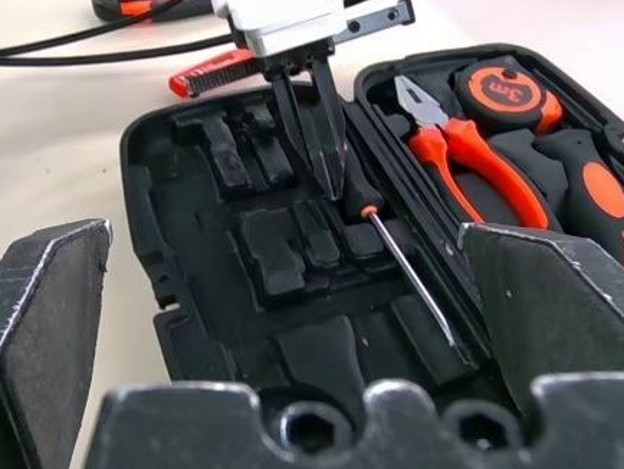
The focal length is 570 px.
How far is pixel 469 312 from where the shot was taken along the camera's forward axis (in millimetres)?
265

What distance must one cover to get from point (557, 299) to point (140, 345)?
0.222 metres

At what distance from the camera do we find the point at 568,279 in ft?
0.245

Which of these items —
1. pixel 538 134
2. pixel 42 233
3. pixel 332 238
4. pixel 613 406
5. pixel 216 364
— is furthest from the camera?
pixel 538 134

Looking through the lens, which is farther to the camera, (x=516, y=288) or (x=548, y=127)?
(x=548, y=127)

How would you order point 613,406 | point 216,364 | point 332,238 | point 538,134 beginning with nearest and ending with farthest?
point 613,406 < point 216,364 < point 332,238 < point 538,134

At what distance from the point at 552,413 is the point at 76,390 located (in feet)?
0.199

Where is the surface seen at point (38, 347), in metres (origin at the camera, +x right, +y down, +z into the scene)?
(-0.032, 0.013, 0.064)

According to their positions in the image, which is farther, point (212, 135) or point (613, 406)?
point (212, 135)

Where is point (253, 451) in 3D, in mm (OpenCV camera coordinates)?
(-5, 17, 45)

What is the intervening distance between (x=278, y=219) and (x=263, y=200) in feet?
0.069

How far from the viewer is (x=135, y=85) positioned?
1.260 ft

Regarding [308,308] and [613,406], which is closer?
[613,406]

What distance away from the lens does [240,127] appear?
13.25 inches

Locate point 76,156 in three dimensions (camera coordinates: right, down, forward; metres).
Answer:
(-0.145, -0.049, 0.338)

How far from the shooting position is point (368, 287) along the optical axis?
27.9cm

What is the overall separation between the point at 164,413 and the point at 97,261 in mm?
53

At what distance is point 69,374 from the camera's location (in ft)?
0.244

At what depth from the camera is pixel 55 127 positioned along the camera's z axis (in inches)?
13.90

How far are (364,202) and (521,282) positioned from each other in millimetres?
213

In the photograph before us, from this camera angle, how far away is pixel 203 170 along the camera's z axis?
12.69 inches

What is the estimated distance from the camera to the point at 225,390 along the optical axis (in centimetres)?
5.0

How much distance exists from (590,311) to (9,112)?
38.2cm
